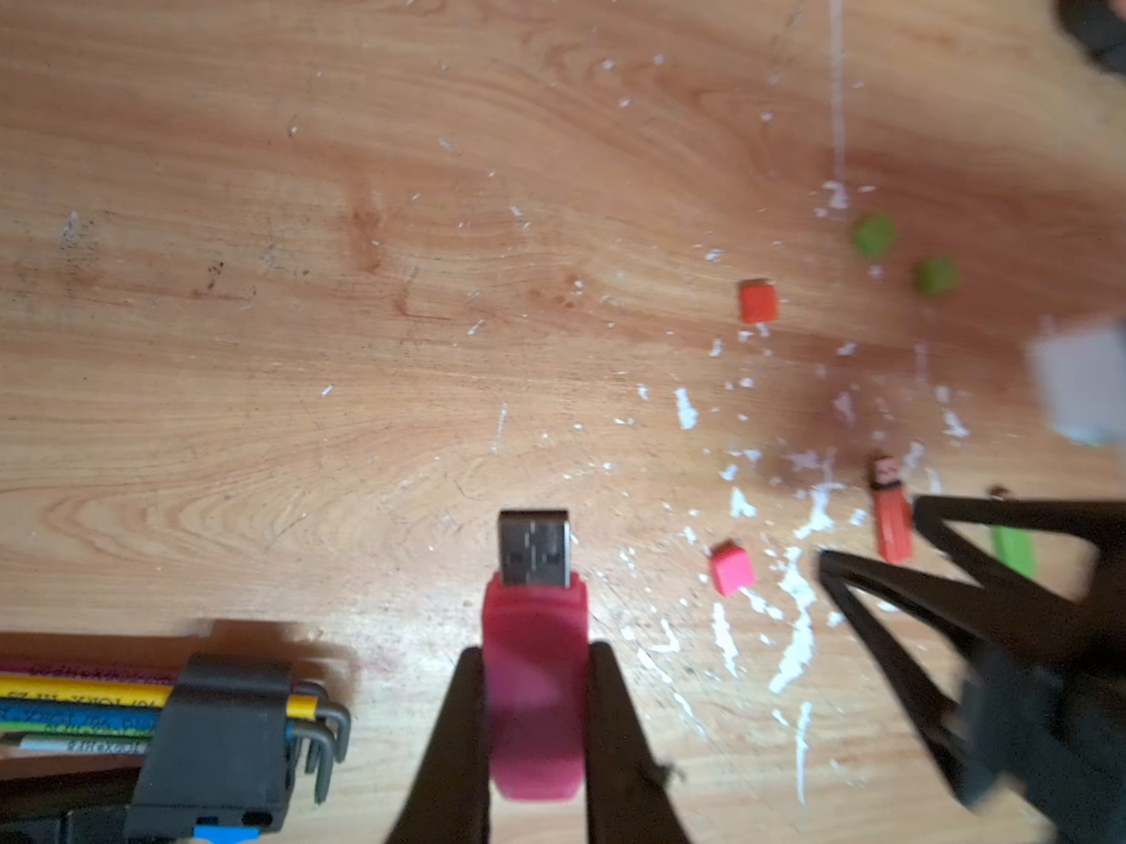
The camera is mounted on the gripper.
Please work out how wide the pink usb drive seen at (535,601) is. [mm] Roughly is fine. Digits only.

18

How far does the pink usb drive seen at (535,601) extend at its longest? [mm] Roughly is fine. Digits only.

51

